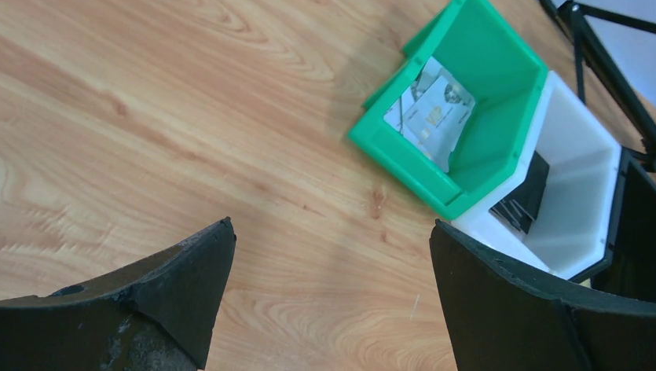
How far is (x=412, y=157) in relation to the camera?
0.274 metres

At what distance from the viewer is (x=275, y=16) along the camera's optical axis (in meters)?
0.307

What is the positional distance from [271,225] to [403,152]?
0.391 ft

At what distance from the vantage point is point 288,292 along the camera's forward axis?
0.253 meters

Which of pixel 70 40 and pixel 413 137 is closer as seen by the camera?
pixel 70 40

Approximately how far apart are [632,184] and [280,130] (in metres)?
0.382

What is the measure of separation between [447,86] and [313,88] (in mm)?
150

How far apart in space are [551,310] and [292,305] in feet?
0.684

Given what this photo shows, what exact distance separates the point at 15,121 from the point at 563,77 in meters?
0.605

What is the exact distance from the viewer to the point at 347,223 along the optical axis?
0.939 ft

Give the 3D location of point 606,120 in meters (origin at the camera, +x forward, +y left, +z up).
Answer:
(0.499, -0.422, 0.098)

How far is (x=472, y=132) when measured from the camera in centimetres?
34.7

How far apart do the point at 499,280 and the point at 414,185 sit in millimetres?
200

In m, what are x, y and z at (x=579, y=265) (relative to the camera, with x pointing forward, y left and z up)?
(0.298, -0.227, -0.072)

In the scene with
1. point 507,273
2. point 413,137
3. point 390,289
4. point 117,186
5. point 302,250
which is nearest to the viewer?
point 507,273

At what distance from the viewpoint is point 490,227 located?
29.2cm

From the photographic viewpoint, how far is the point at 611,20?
1.280 feet

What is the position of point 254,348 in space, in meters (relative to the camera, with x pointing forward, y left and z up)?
(0.234, 0.051, -0.113)

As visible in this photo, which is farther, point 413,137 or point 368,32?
point 368,32

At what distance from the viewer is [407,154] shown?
27.3 cm

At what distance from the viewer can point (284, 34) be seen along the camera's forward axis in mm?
306

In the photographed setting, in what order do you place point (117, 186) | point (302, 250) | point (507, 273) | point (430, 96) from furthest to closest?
1. point (430, 96)
2. point (302, 250)
3. point (117, 186)
4. point (507, 273)

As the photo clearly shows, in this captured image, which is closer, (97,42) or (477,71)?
(97,42)
